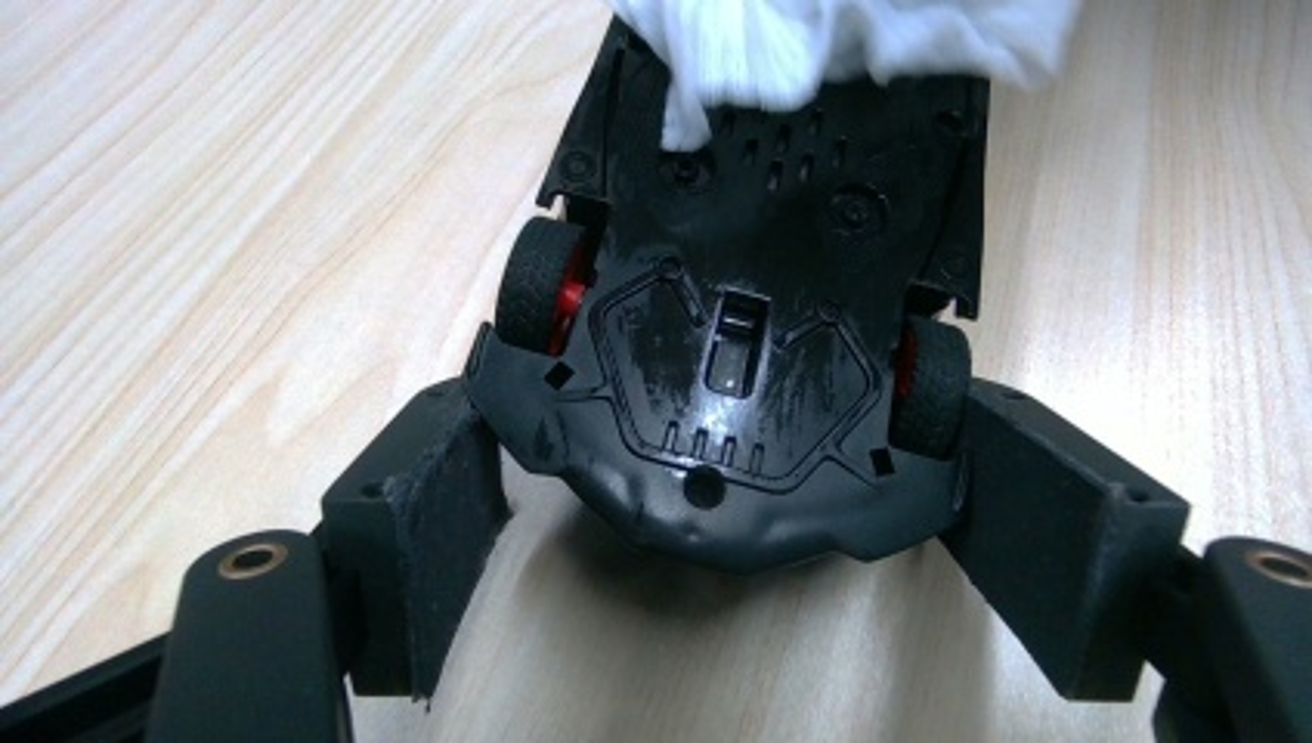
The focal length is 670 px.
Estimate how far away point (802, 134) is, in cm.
9.0
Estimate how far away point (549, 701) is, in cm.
10.1
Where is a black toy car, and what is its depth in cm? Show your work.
Location: (716, 369)
Endpoints: (506, 270), (965, 342)
Apparent span = √((965 - 506)² + (342 - 270)²) = 465 px
Real span ≈ 5.9 cm
Distance from the camera = focal length × real span / apparent span = 670 × 5.9 / 465 = 8.5 cm
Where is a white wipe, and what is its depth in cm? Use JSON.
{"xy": [753, 54], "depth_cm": 8.1}
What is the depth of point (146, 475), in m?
0.13
